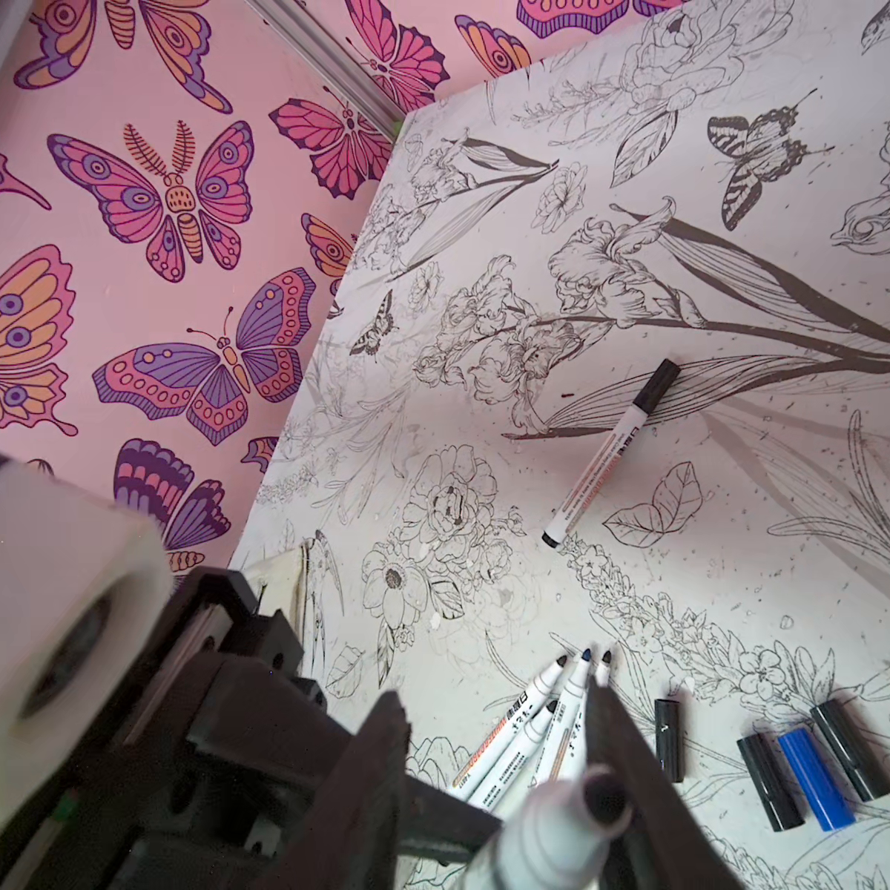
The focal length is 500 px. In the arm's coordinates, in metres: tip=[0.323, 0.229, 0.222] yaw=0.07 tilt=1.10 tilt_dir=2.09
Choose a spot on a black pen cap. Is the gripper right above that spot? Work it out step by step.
Black pen cap: at (848, 746)
Spot straight below the gripper: (779, 716)
Error right in the image ≈ 0.027 m
Error up in the image ≈ -0.010 m
Image right, in the arm's axes = (cos(yaw), sin(yaw)) = (cos(0.07), sin(0.07)) = (0.998, 0.070)
Image up, in the arm's axes = (-sin(yaw), cos(yaw)) = (-0.070, 0.998)
Move = error right * image right + error up * image up = 0.027 * (0.998, 0.070) + (-0.010) * (-0.070, 0.998) = (0.028, -0.008) m
Goal = tip + move = (0.323, 0.229) + (0.028, -0.008) = (0.351, 0.221) m
Length of the move = sqrt(0.028^2 + (-0.008)^2) = 0.029 m
Lined up (within 0.02 m)? 0.029 >= 0.02, so no
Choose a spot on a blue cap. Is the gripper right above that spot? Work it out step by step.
Blue cap: at (828, 805)
Spot straight below the gripper: (779, 716)
Error right in the image ≈ 0.015 m
Error up in the image ≈ -0.031 m
Image right, in the arm's axes = (cos(yaw), sin(yaw)) = (cos(0.07), sin(0.07)) = (0.998, 0.070)
Image up, in the arm's axes = (-sin(yaw), cos(yaw)) = (-0.070, 0.998)
Move = error right * image right + error up * image up = 0.015 * (0.998, 0.070) + (-0.031) * (-0.070, 0.998) = (0.017, -0.030) m
Goal = tip + move = (0.323, 0.229) + (0.017, -0.030) = (0.340, 0.199) m
Length of the move = sqrt(0.017^2 + (-0.030)^2) = 0.034 m
Lined up (within 0.02 m)? 0.034 >= 0.02, so no
